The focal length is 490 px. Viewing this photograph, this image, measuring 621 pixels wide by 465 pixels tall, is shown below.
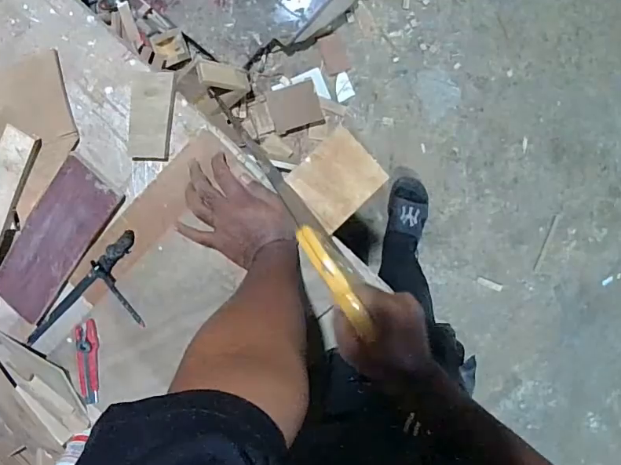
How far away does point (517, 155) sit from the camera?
1.339 metres

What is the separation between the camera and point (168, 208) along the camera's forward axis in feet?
2.045

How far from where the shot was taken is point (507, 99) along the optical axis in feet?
4.224

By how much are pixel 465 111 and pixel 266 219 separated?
3.057 feet

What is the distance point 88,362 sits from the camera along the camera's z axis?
64.8 centimetres

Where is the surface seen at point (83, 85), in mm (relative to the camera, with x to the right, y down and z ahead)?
(-310, -197, 587)

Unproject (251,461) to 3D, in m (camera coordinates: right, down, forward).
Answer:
(-0.031, 0.130, 0.251)

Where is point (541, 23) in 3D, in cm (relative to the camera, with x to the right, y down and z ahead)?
(70.1, -60.5, 122.5)

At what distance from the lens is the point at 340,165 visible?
61.4 cm

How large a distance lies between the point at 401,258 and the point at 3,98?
1020mm

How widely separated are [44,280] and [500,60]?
1.269 meters

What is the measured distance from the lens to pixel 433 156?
1.344 m

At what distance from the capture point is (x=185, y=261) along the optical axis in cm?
63.2

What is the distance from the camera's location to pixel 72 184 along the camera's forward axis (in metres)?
0.611

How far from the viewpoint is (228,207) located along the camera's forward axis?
0.579m
